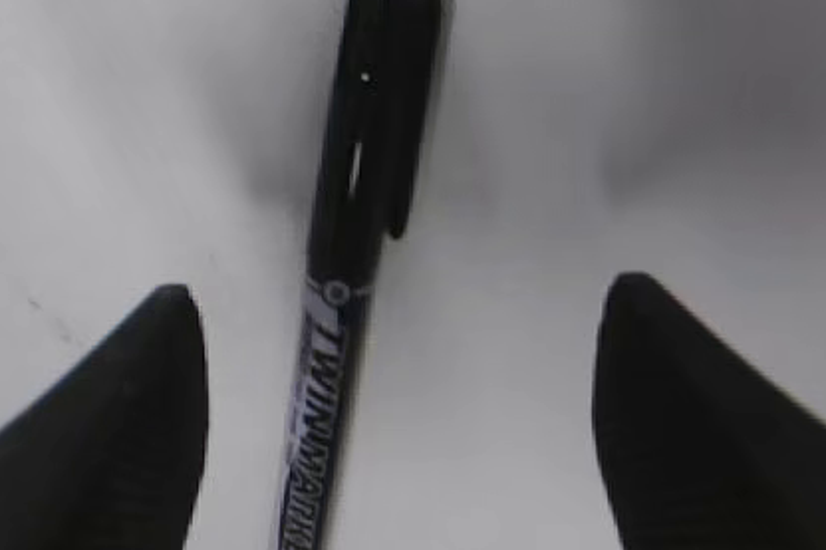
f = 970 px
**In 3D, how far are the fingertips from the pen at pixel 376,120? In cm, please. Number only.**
3.2

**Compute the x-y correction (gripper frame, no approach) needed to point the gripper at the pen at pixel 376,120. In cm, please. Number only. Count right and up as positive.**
(-0.3, 2.3)

